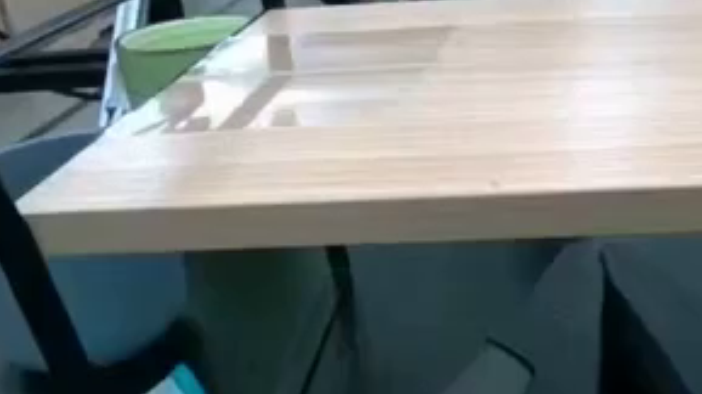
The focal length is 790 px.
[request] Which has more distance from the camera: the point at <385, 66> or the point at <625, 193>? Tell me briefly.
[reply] It's the point at <385, 66>.
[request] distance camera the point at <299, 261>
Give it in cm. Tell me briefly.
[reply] The camera is 48.2 cm from the point at <299, 261>.
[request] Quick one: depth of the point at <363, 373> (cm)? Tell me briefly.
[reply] Close to 38.0 cm.
